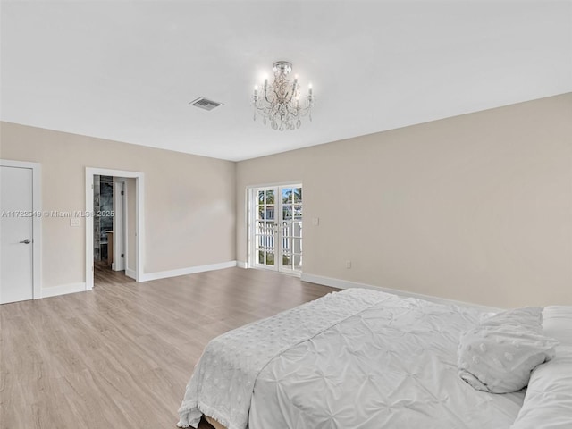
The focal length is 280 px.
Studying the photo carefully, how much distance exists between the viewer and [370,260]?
4.66m

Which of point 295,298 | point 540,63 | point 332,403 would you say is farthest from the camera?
point 295,298

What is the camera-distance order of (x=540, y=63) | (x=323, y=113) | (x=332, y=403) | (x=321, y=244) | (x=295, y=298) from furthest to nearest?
(x=321, y=244) > (x=295, y=298) > (x=323, y=113) > (x=540, y=63) > (x=332, y=403)

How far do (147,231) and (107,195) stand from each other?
3.33 meters

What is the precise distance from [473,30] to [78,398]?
3.97 metres

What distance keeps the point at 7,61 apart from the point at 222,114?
2054 mm

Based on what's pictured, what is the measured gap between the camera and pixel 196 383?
5.74 ft

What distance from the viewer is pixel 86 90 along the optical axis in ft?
9.89

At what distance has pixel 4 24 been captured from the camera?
1.98m

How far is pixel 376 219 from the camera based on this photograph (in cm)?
461

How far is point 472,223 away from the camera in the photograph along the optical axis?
3695mm

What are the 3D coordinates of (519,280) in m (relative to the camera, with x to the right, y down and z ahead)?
(2.80, 0.79, 3.36)

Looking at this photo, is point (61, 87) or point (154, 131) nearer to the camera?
point (61, 87)

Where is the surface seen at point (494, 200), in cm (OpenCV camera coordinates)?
(264, -17, 354)

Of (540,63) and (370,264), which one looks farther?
(370,264)

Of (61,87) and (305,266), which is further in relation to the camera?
(305,266)

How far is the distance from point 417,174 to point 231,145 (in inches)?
132

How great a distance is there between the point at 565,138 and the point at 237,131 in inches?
164

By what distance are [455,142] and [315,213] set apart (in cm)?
257

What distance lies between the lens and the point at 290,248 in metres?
6.20

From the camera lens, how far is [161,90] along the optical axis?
9.86 ft

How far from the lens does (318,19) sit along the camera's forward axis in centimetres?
194

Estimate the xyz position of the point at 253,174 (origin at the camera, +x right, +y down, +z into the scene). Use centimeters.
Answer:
(-78, -95, 671)
